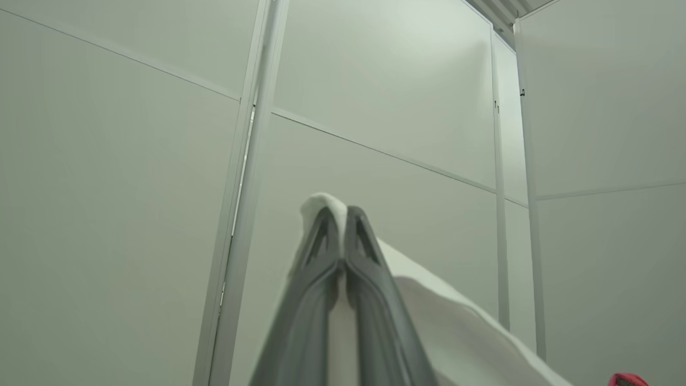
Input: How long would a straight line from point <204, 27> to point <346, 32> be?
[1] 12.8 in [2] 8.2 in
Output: 1
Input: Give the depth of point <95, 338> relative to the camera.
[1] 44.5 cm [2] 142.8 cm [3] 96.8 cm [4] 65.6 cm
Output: 1
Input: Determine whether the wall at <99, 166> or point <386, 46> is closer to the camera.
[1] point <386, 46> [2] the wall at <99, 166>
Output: 2
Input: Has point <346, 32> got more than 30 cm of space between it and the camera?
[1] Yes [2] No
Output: 1
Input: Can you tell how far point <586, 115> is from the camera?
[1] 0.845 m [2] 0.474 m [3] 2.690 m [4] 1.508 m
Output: 1
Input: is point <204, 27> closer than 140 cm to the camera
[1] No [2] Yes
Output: 2
